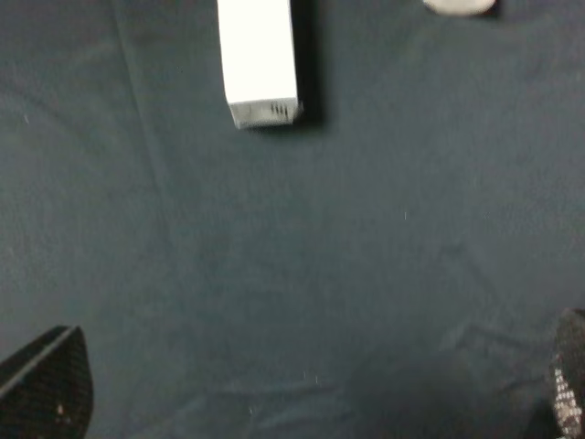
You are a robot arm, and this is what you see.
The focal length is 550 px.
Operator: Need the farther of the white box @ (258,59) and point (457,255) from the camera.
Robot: point (457,255)
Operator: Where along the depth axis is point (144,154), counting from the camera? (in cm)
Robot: 38.2
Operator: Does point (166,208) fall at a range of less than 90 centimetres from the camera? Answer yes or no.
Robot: yes
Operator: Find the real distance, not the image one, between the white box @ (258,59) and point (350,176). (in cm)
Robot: 10.6
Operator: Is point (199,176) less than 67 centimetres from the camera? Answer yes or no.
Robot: yes
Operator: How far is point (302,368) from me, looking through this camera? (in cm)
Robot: 37.0
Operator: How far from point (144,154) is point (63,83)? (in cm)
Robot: 7.4
